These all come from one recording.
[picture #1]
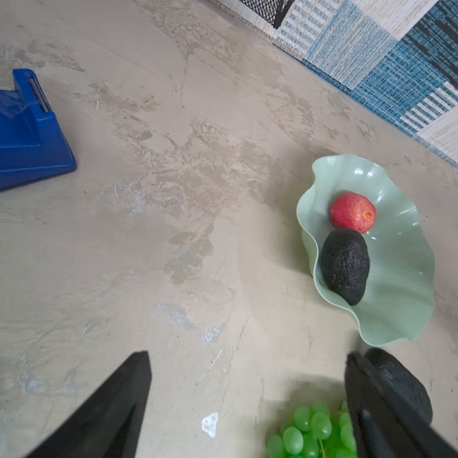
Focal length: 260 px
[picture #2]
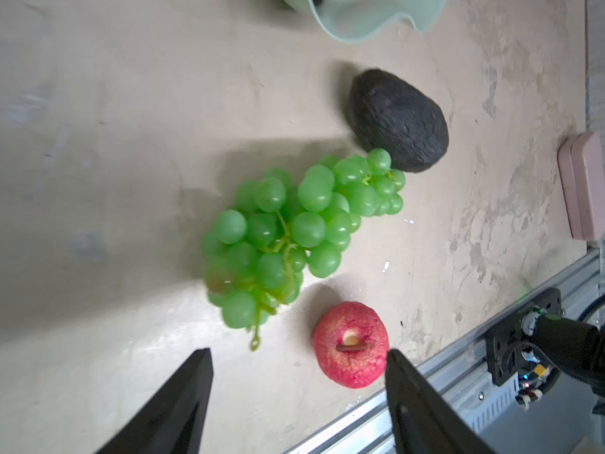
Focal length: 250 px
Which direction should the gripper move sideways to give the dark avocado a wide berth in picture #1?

Left

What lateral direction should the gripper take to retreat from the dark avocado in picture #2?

Left

